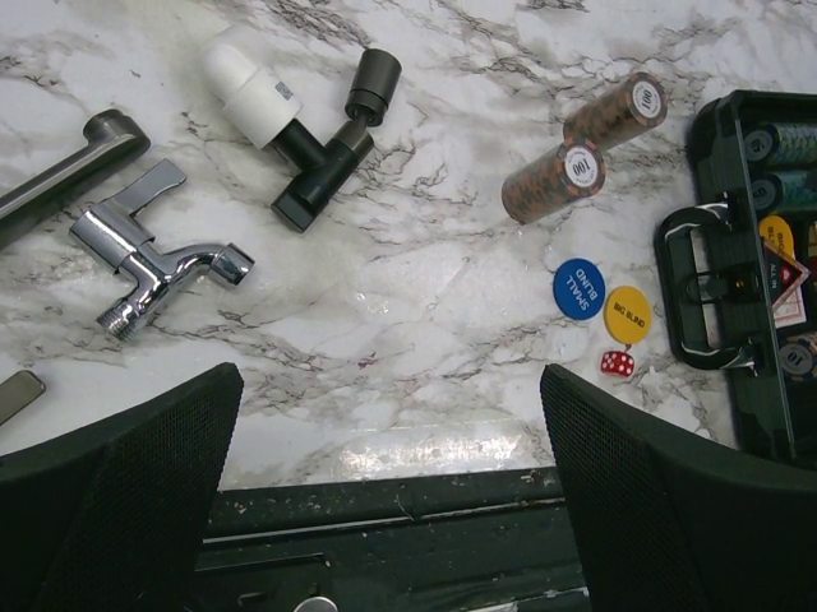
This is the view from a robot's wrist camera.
the black case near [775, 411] lateral side vs the fingertips: right
the yellow disc near [628, 313] lateral side vs the fingertips: right
the red die lateral side vs the fingertips: right
the blue disc near [580, 290] lateral side vs the fingertips: right
the blue disc near [580, 290] offset from the fingertips along pointing direction (centimeters): 18.3
forward distance from the gripper tips along the gripper's axis to the yellow disc near [628, 313] (centimeters): 18.0
